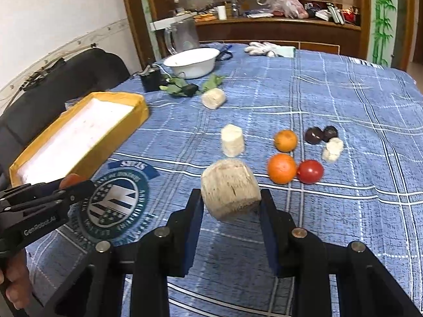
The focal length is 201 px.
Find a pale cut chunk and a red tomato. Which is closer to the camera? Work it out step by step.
Pale cut chunk: at (230, 189), depth ≈ 10.5 cm
Red tomato: at (310, 171), depth ≈ 21.2 cm
Comparison: 10.5 < 21.2
Closer to the camera: pale cut chunk
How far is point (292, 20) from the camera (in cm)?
75.7
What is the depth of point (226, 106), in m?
0.373
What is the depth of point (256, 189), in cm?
11.0
